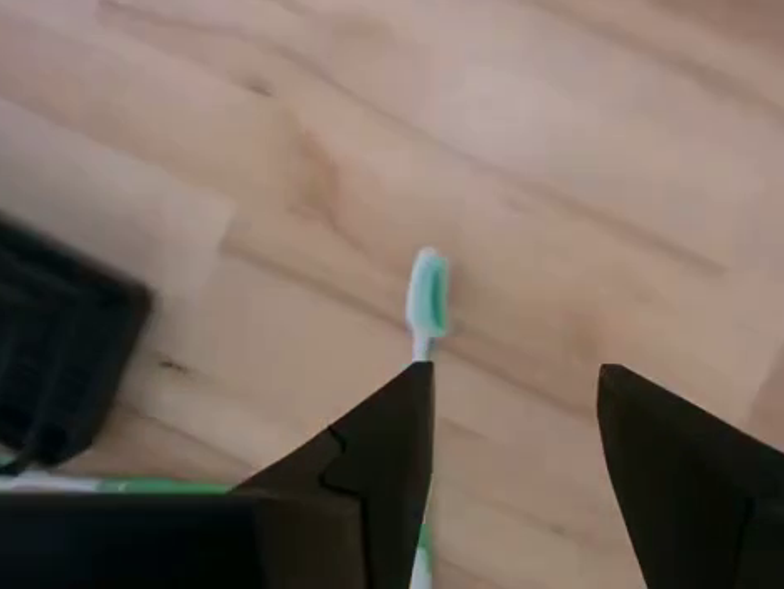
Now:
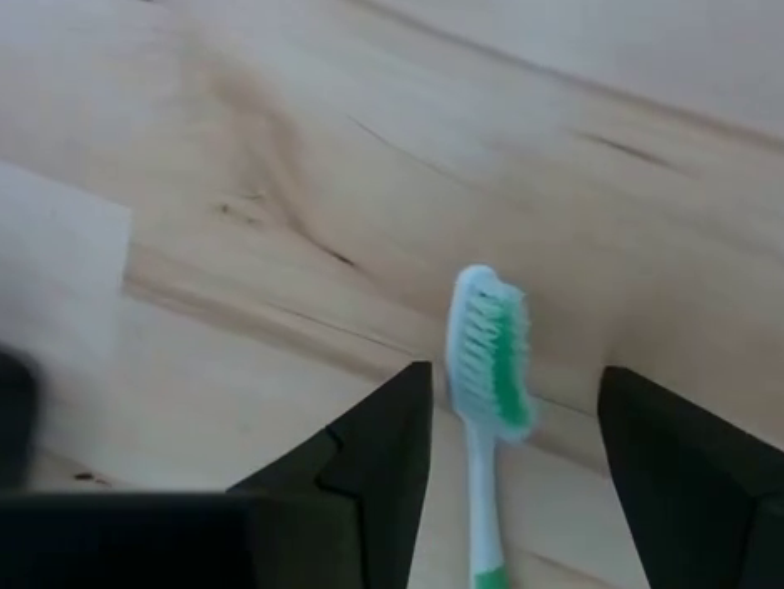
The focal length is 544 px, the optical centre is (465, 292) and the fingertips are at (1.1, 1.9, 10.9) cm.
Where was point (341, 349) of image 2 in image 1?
[347, 293]
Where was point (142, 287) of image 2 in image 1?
[234, 248]
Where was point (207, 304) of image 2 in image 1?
[272, 261]
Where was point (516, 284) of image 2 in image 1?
[448, 260]
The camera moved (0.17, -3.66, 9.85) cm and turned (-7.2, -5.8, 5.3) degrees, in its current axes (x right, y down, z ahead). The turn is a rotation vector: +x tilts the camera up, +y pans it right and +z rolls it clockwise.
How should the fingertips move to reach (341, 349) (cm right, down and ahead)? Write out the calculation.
Match in image 1: (347, 293)
Lens distortion: small
With the camera's turn undone = (347, 293) rotated by (7.2, 5.8, -5.3) degrees = (400, 233)
Disparity in y = 233 - 349 = -116 px
Pixels from centre = 233 - 292 = -59 px
Depth = (focal length * move down - pixels from centre * move ahead) / disparity = (544 * (-3.66) - (-59) * 9.85) / (-116) = (-1991.04 - (-581.15)) / (-116) = -1409.89 / (-116) = 12.2 cm
Right of the camera = (x - centre x) * depth / focal length = (341 - 465) * 12.2 / 544 = -2.8 cm
Down from the camera = (y - centre y) * depth / focal length = (349 - 292) * 12.2 / 544 = 1.3 cm
Offset = (right, down, depth) - fingertips = (-2.8, 1.3, 12.2) - (1.1, 1.9, 10.9) = (-3.9, -0.6, 1.3) cm
Between the fingers? maybe
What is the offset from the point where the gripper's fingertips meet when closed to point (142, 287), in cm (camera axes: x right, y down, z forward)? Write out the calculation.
Match in image 1: (234, 248)
Lens distortion: small
With the camera's turn undone = (234, 248) rotated by (7.2, 5.8, -5.3) degrees = (287, 200)
Disparity in x = 287 - 142 = 145 px
Pixels from centre = 287 - 465 = -178 px
Depth = (focal length * move right - pixels from centre * move ahead) / disparity = (544 * 0.17 - (-178) * 9.85) / 145 = (92.48 - (-1753.3)) / 145 = 1845.78 / 145 = 12.7 cm
Right of the camera = (x - centre x) * depth / focal length = (142 - 465) * 12.7 / 544 = -7.5 cm
Down from the camera = (y - centre y) * depth / focal length = (287 - 292) * 12.7 / 544 = -0.1 cm
Offset = (right, down, depth) - fingertips = (-7.5, -0.1, 12.7) - (1.1, 1.9, 10.9) = (-8.6, -2.0, 1.8) cm
Between the fingers? no
